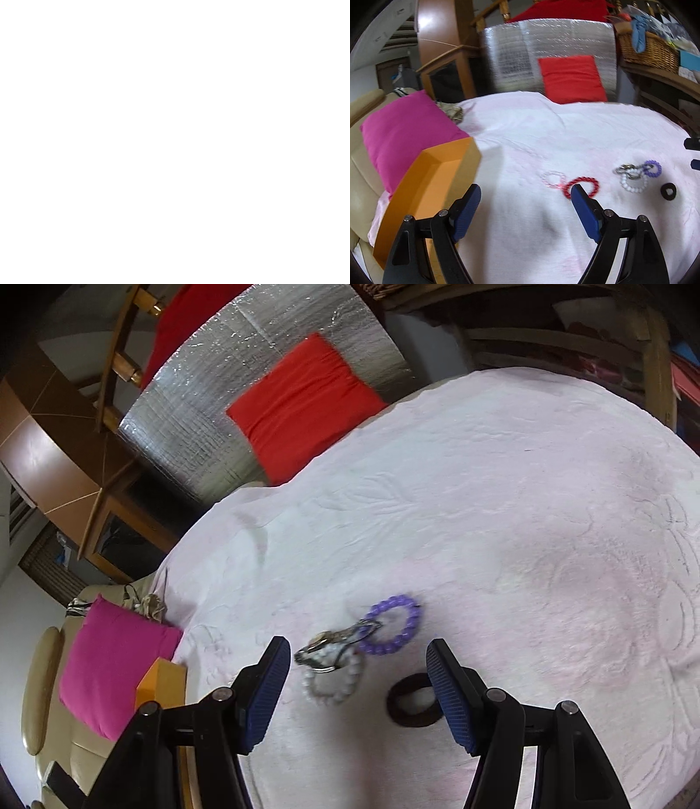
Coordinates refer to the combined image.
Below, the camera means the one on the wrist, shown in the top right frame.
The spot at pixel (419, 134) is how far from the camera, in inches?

I'd say 13.3 inches.

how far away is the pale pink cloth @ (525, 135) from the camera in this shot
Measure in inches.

Close to 16.2 inches.

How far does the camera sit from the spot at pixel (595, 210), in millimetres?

Estimated at 75 millimetres.

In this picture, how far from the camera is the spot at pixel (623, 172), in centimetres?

I'd estimate 22.0 centimetres.

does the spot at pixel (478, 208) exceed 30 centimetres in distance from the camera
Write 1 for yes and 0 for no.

0

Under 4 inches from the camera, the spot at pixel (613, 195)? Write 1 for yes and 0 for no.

0

